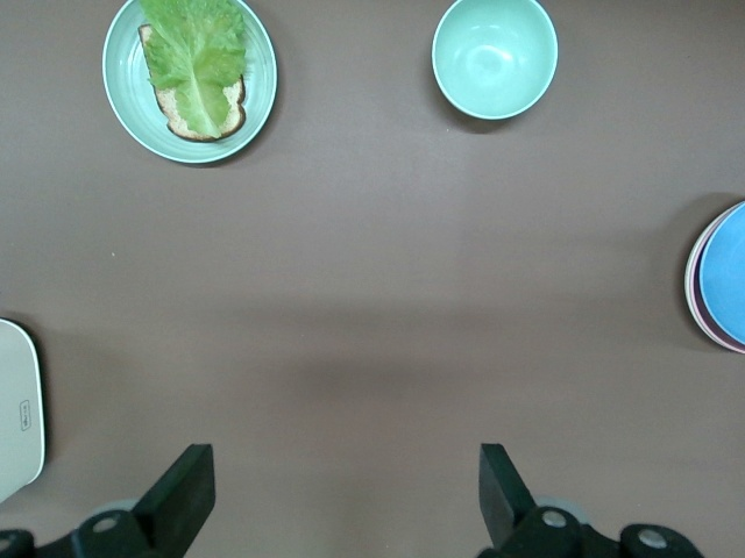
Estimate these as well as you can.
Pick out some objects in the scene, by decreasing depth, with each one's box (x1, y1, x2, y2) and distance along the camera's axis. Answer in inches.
1. white plastic container: [0, 319, 45, 502]; 21.8 in
2. mint green plate: [102, 0, 277, 164]; 20.8 in
3. bread slice: [139, 24, 246, 142]; 20.7 in
4. mint green bowl: [432, 0, 558, 120]; 20.4 in
5. green lettuce leaf: [141, 0, 246, 137]; 19.8 in

